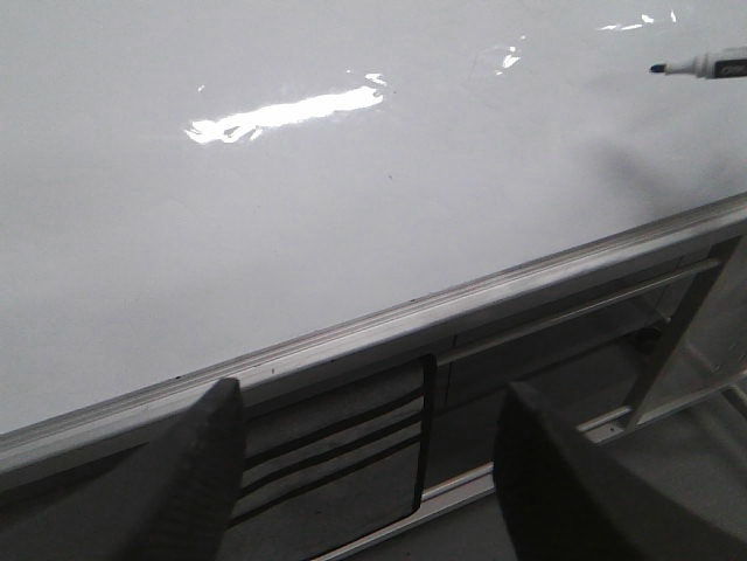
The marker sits 10 inches from the gripper's fingertips.
